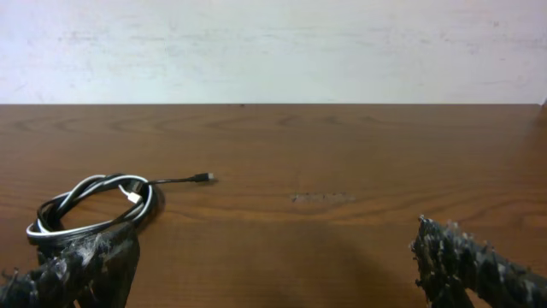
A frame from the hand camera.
I'd like the distance from the camera to the surface at (445, 216).
A: 32.1 cm B: 15.9 cm
-> A
I'd like the distance from the camera to the surface at (489, 189).
A: 58.8 cm B: 36.0 cm C: 13.4 cm D: 22.0 cm
-> B
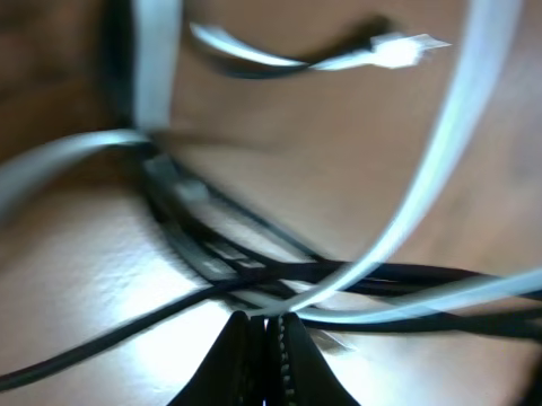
I'd like the distance from the camera to the surface at (384, 345).
A: 15.3 cm B: 22.3 cm
-> B
I'd like the distance from the camera to the surface at (221, 209).
A: 39.8 cm B: 16.0 cm C: 25.2 cm
-> B
